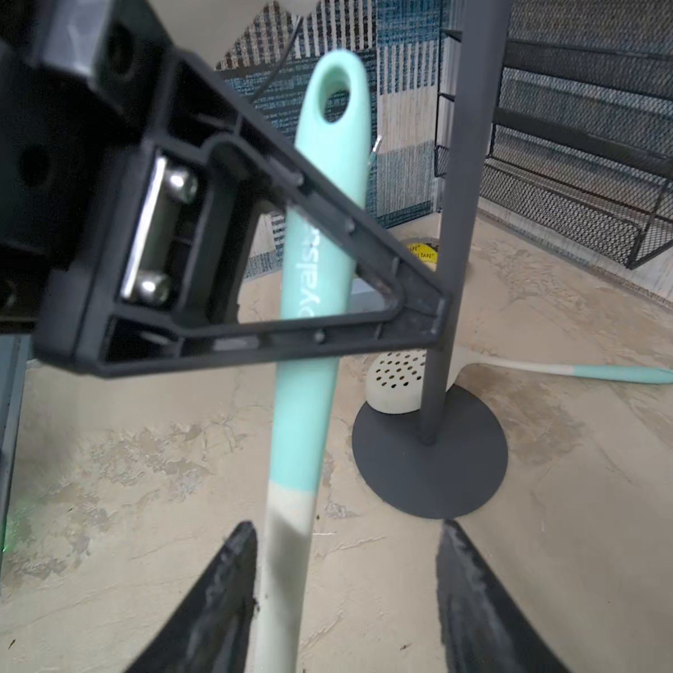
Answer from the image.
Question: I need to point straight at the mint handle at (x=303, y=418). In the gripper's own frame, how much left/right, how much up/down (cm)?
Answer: 1.3 centimetres left, then 2.3 centimetres up

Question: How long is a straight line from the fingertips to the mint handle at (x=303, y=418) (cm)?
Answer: Around 3.3 centimetres

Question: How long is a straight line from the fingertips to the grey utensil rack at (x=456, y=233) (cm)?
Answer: Around 17.4 centimetres

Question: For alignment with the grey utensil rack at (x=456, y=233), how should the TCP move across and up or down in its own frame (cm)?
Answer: 6.1 centimetres right, then 3.8 centimetres up

